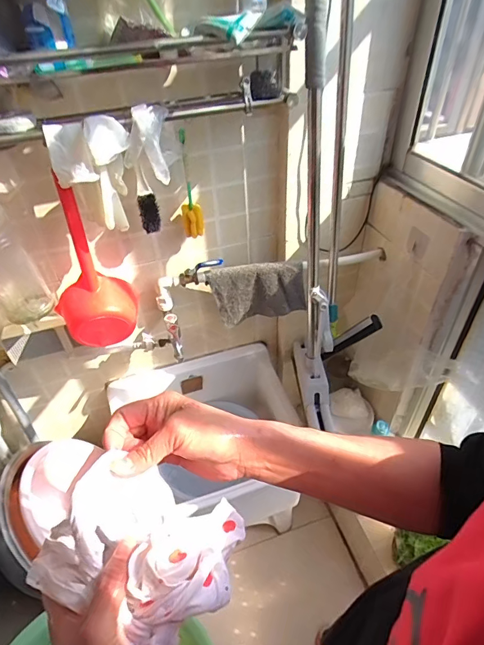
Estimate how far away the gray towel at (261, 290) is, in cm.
99.8
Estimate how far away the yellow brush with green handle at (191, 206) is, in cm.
81.6
